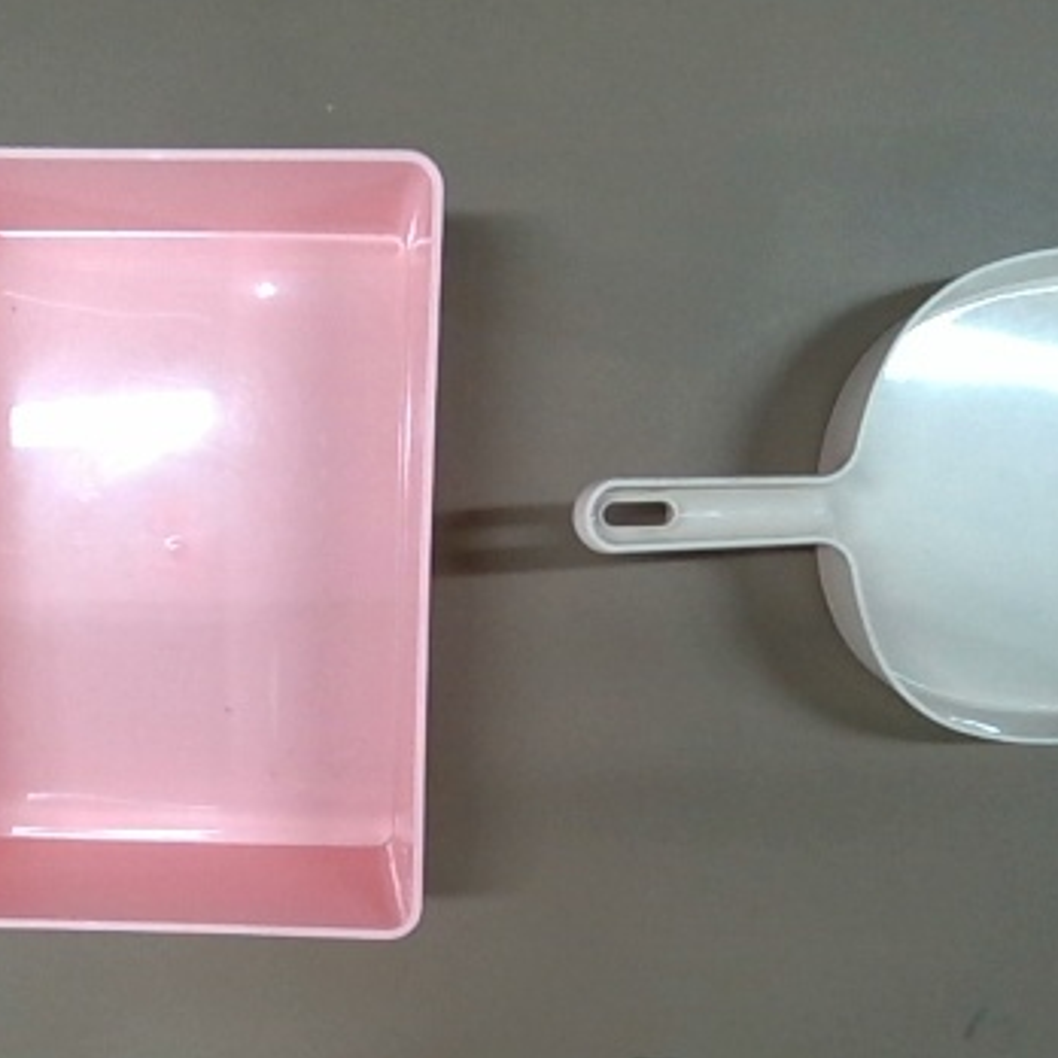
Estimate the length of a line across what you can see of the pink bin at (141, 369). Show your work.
Real size ~ 31.7 cm
Opposite edges: (132, 927), (138, 152)
Apparent size = sqrt((138 - 132)**2 + (927 - 152)**2) = 775 px
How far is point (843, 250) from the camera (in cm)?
56.3
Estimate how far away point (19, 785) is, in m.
0.599
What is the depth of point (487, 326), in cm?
56.8
